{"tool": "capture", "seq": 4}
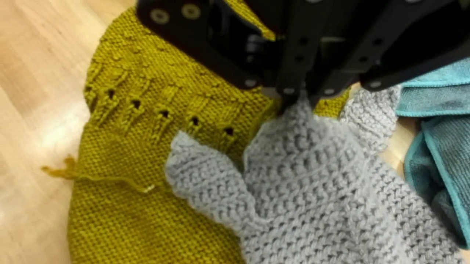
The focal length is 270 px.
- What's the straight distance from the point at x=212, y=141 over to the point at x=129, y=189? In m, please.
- Approximately 0.058 m.
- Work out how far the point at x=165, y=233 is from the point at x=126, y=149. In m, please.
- Best guess: 0.056 m.
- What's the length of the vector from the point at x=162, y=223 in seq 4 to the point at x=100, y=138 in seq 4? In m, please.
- Just about 0.066 m.
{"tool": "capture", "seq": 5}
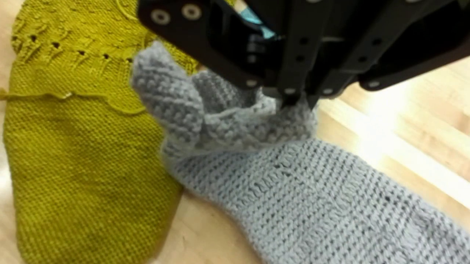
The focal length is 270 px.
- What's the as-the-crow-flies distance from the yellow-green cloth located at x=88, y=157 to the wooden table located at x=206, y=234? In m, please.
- 0.100 m or so.
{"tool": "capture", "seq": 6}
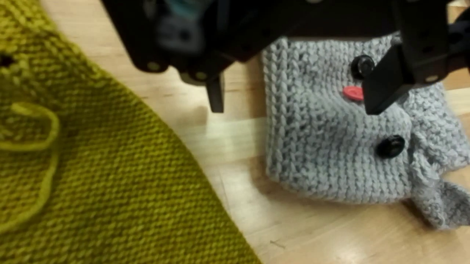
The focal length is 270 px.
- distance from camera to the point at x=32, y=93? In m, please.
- Looks like 0.125 m.
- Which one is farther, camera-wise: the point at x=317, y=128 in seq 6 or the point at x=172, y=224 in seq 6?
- The point at x=317, y=128 in seq 6.
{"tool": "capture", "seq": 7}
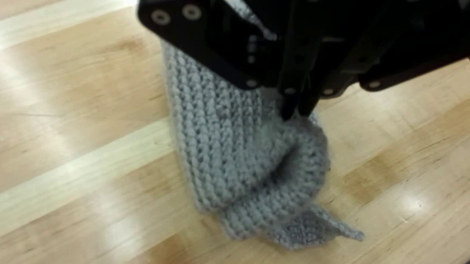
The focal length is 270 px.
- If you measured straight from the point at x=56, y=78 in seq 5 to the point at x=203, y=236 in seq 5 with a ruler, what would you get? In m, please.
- Close to 0.159 m.
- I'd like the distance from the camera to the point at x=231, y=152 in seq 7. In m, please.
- It's about 0.156 m away.
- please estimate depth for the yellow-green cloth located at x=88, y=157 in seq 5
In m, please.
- I'd estimate 0.188 m.
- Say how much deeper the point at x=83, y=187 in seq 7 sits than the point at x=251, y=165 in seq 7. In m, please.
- 0.024 m.
